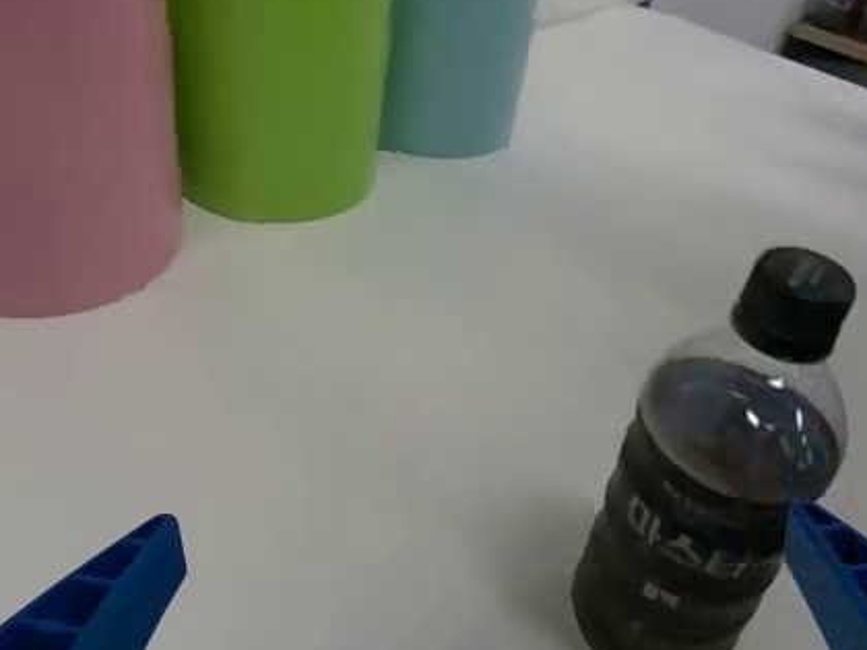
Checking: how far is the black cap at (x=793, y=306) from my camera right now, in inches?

9.0 in

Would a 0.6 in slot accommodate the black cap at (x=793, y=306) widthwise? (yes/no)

No

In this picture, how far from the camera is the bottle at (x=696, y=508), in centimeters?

25.8 cm

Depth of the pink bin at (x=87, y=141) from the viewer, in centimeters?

40.2 cm

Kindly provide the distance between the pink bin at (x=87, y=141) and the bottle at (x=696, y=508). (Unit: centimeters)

33.7 cm

